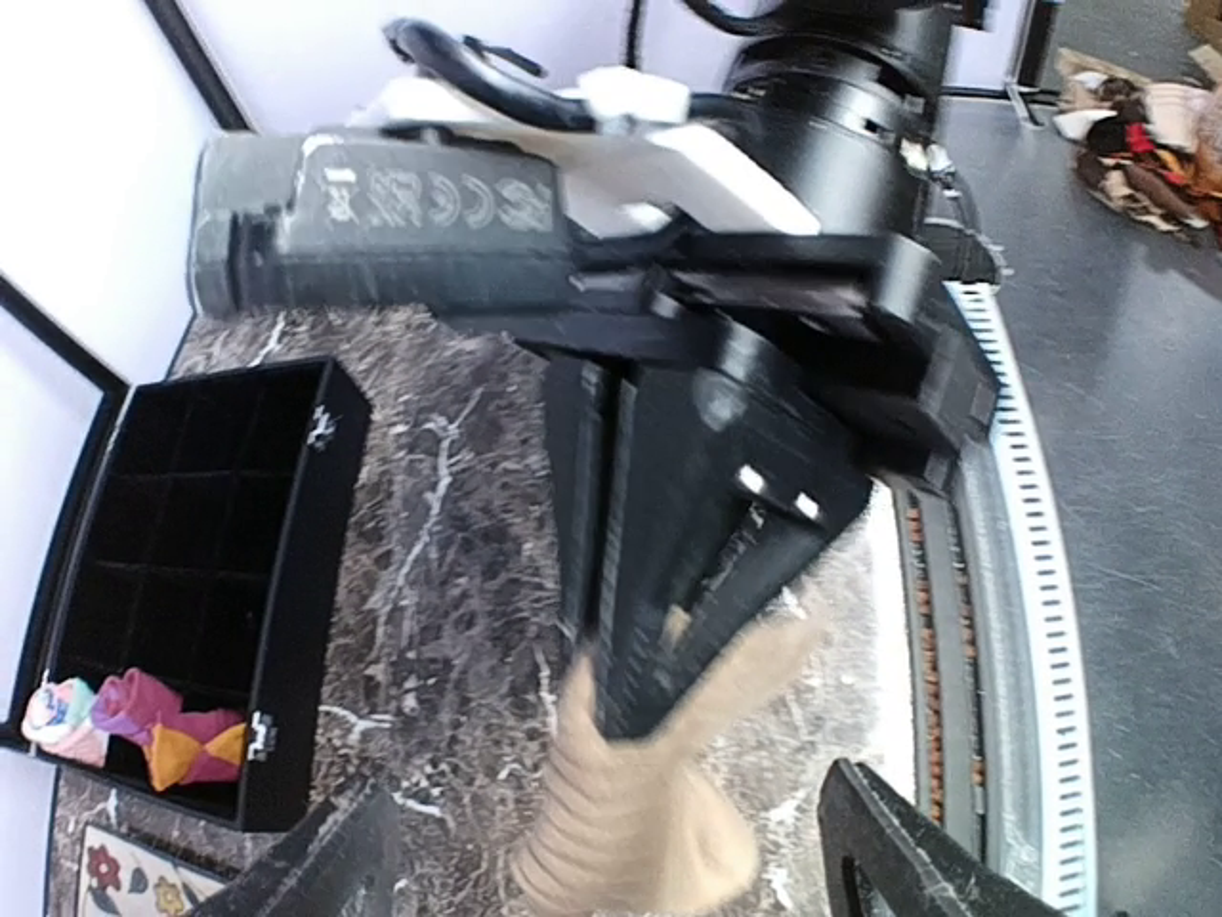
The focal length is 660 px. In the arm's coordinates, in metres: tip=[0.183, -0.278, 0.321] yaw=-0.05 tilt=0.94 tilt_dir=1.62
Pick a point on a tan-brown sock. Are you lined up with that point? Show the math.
Tan-brown sock: at (634, 831)
Spot straight below the gripper: (638, 806)
Gap right in the image ≈ -0.002 m
Gap up in the image ≈ -0.006 m
Image right, in the arm's axes = (cos(yaw), sin(yaw)) = (cos(-0.05), sin(-0.05)) = (0.999, -0.050)
Image up, in the arm's axes = (-sin(yaw), cos(yaw)) = (0.050, 0.999)
Move = gap right · image right + gap up · image up = -0.002 · (0.999, -0.050) + (-0.006) · (0.050, 0.999) = (-0.002, -0.006) m
New position = tip + move = (0.183, -0.278) + (-0.002, -0.006) = (0.181, -0.284) m
Distance to move = √((-0.002)² + (-0.006)²) = 0.006 m
Lined up (within 0.02 m)? 0.006 < 0.02, so yes
